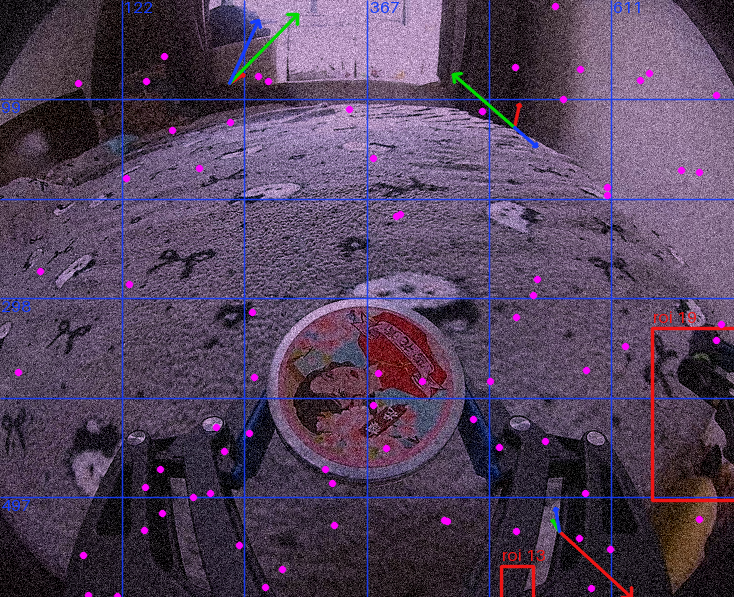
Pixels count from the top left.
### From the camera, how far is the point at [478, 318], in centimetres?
19.1 centimeters

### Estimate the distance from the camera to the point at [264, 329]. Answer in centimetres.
17.8 centimeters

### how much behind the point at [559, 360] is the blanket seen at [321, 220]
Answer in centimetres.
11.9 centimeters

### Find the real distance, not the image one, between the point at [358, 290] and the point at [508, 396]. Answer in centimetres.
12.6 centimeters

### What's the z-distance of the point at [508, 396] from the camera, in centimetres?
14.5 centimeters

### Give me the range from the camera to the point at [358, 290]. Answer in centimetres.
20.7 centimeters

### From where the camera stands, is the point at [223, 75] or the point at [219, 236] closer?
the point at [219, 236]

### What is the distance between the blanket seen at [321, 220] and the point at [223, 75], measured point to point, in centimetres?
154.3 centimeters

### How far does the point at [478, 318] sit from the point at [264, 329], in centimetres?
14.8 centimeters

